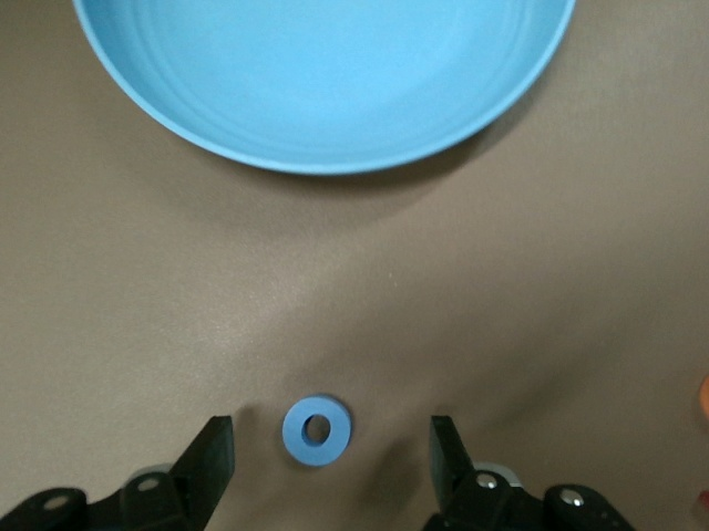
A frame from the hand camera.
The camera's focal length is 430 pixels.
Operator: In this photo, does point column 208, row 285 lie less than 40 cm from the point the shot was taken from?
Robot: yes
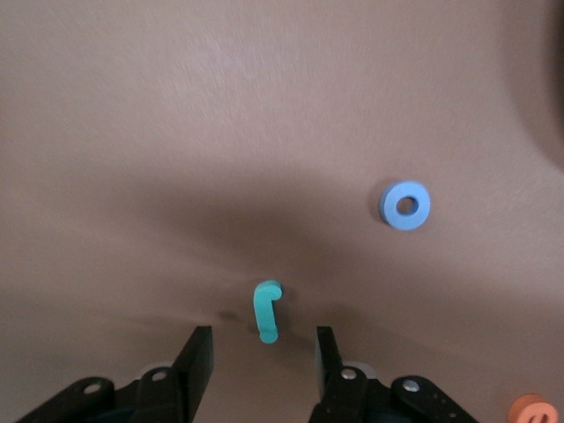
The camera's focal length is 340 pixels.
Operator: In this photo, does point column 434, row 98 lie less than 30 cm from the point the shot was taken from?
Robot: yes
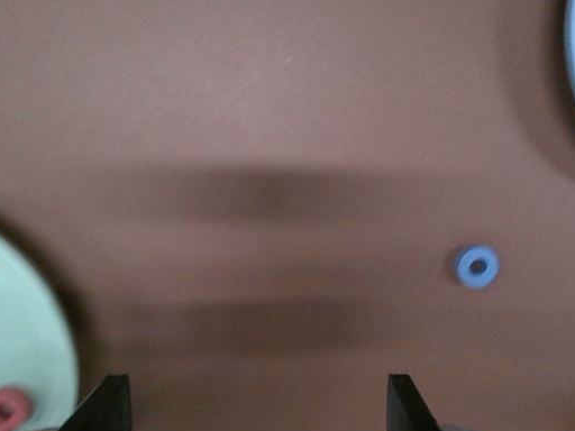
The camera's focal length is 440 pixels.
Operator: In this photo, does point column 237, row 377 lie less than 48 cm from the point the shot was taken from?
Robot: yes
